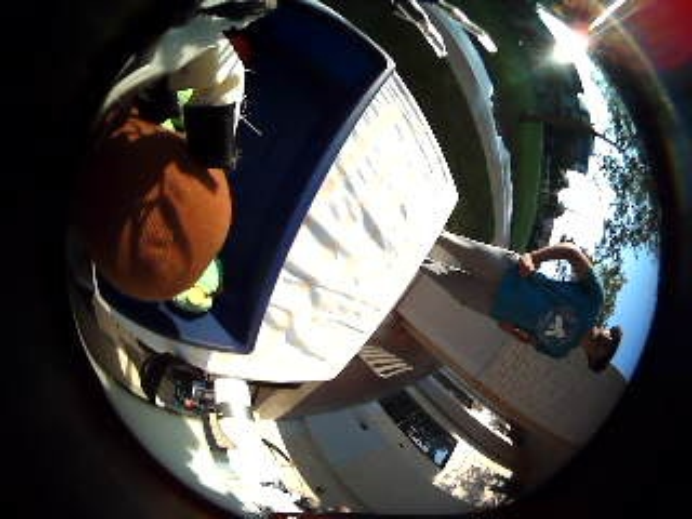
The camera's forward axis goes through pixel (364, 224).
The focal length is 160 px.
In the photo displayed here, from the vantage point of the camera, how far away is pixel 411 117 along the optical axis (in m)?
0.275

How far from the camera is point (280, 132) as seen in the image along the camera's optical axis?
0.169 m

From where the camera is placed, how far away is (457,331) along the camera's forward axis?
4.299 ft

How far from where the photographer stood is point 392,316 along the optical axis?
1.886m

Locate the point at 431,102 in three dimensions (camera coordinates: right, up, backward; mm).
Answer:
(655, 1255, -1150)

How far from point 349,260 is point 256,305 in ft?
0.614

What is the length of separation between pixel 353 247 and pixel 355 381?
2.874m

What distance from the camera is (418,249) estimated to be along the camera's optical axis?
0.420 meters

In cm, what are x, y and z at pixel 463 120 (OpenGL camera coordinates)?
(122.4, 140.3, -144.6)

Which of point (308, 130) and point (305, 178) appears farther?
point (308, 130)

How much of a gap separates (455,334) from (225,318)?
5.913 ft

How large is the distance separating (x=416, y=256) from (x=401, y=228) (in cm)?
11.5

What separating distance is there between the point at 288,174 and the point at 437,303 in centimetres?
187.9

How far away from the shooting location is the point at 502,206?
3.029 metres

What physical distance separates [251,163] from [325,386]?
266.7 cm

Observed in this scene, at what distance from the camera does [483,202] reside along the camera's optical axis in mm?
2290

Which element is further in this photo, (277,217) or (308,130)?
(308,130)

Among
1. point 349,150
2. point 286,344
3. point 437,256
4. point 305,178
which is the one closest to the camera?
point 305,178

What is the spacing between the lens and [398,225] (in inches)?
13.74

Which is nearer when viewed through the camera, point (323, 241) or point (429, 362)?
point (323, 241)

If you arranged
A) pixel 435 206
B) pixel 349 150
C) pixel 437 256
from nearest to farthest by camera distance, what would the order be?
pixel 349 150 < pixel 435 206 < pixel 437 256

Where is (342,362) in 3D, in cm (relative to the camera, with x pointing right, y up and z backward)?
(-5.3, -36.9, -41.2)

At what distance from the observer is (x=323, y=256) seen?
27.2 centimetres
